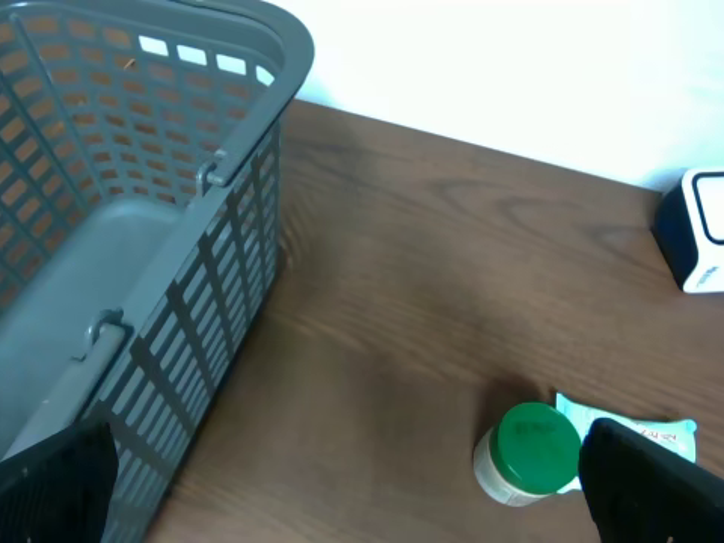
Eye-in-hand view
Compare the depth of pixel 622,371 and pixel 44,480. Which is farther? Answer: pixel 622,371
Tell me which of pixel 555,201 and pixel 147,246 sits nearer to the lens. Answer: pixel 147,246
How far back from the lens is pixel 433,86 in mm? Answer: 639 mm
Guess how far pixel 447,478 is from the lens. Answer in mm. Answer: 444 mm
